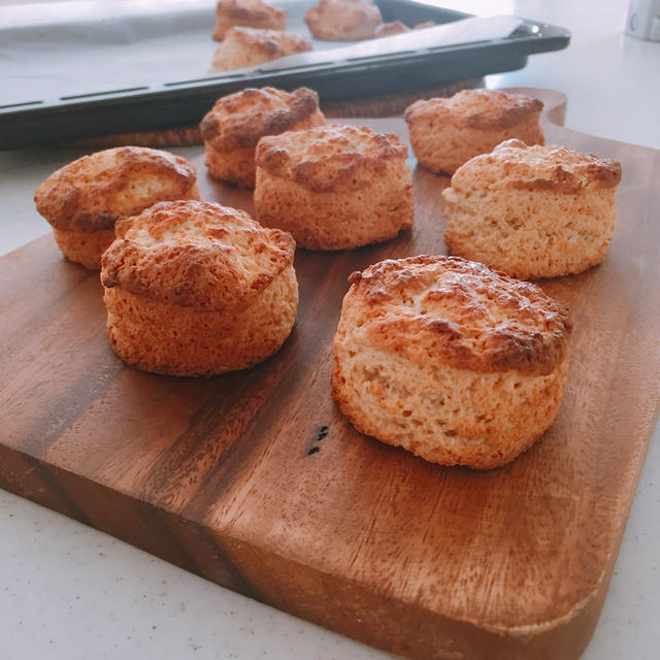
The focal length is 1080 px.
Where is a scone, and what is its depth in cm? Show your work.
Pixel: (450, 360)
Edge pixels: (338, 329), (561, 389)
Size in the image = √((561 - 338)² + (389 - 329)²) = 231 px
Real size ≈ 6.0 cm
Depth = focal length · real size / size in the image = 1080 · 6.0 / 231 = 28.1 cm
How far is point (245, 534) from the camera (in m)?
0.263
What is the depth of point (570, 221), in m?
0.362
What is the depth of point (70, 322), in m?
0.349
